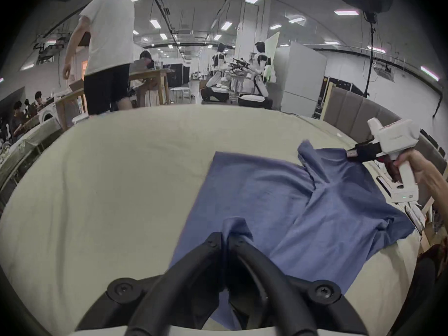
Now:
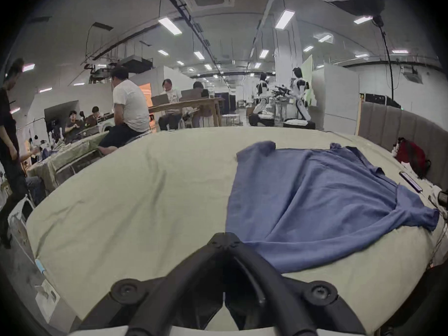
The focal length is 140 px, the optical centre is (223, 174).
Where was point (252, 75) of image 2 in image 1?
[210, 46]
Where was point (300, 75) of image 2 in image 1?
[262, 50]
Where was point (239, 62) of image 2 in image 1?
[198, 33]
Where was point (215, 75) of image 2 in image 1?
[170, 46]
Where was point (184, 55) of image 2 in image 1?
[139, 24]
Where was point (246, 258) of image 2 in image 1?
on the gripper
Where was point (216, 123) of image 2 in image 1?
[161, 97]
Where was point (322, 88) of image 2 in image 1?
[284, 66]
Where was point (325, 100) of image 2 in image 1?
[286, 77]
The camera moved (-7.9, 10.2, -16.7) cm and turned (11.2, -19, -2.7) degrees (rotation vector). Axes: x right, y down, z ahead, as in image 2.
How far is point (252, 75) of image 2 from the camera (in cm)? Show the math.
Same point in image 1: (210, 46)
Lens distortion: too large to triangulate
Depth ≈ 623.9 cm
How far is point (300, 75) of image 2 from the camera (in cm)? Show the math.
Same point in image 1: (262, 50)
Lens distortion: too large to triangulate
Depth ≈ 216.7 cm
